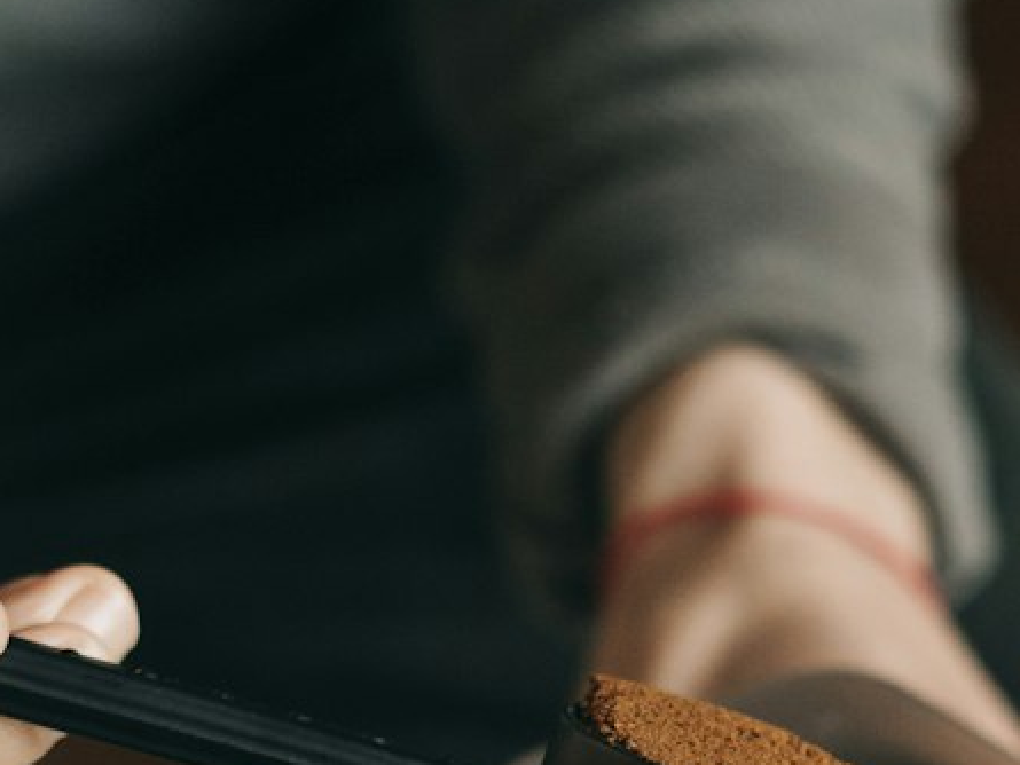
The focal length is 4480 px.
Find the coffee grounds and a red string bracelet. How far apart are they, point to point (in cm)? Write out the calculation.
Coffee grounds: at (736, 752), depth ≈ 58.2 cm
Red string bracelet: at (757, 505), depth ≈ 81.0 cm
Difference across the image ≈ 5.2 cm
Depth difference = 81.0 − 58.2 = 22.8 cm
Straight-line distance = √(difference across the image² + depth difference²) = √(5.2² + 22.8²) = 23.4 cm
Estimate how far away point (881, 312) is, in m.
0.858
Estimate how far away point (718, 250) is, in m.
0.849
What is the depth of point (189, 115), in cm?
99.9
